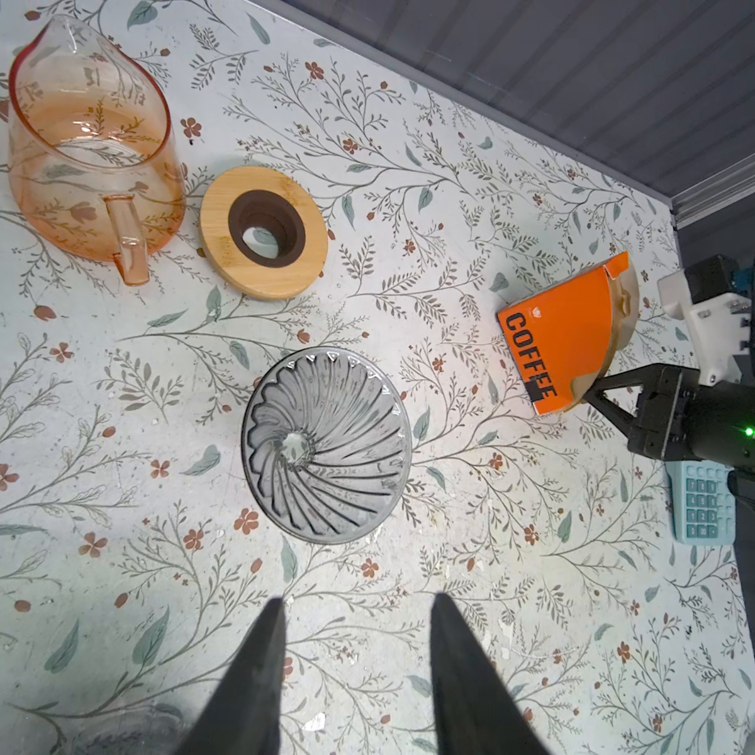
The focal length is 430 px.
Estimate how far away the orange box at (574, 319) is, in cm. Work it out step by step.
True size ≈ 8.7 cm
Opposite edges: (557, 284), (602, 373)
Size in pixels = √((602 - 557)² + (373 - 284)²) = 100 px
Depth = focal length · true size / size in pixels = 430 · 8.7 / 100 = 37.4 cm
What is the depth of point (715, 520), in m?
0.53
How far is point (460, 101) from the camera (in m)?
0.50
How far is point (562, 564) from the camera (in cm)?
42.8
